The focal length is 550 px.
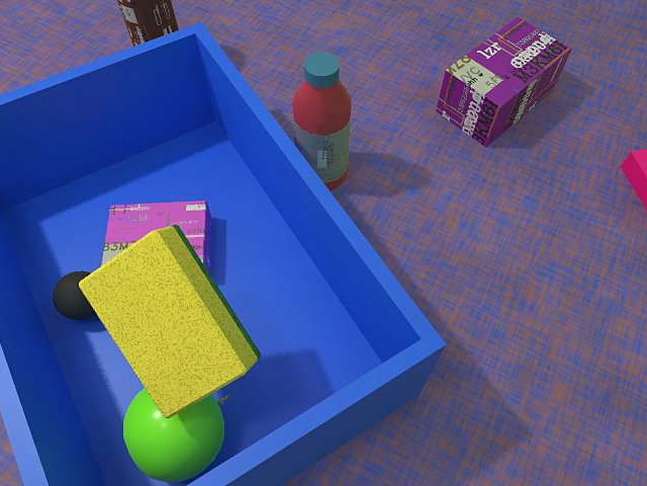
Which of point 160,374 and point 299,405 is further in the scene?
point 299,405

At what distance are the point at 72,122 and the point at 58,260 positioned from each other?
131mm

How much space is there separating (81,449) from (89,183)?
0.275 m

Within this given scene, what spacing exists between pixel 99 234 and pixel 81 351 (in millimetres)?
120

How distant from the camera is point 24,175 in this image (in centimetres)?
54.4

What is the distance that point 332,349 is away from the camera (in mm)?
487

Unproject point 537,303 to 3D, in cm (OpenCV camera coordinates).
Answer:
(20.1, 5.6, 51.2)

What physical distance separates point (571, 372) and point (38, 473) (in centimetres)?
41.2

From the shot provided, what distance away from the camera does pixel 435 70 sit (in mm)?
672

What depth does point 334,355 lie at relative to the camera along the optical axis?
484 mm

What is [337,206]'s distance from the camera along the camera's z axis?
423 millimetres

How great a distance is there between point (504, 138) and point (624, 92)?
173 mm

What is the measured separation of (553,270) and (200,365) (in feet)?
1.156

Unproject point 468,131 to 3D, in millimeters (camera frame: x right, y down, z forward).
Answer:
(162, -125, 613)

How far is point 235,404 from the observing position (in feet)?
1.518

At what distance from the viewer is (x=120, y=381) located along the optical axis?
473mm

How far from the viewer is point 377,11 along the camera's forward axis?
2.389 feet

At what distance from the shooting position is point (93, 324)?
0.500 m

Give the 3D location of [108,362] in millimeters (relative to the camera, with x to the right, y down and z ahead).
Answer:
(-184, 103, 482)
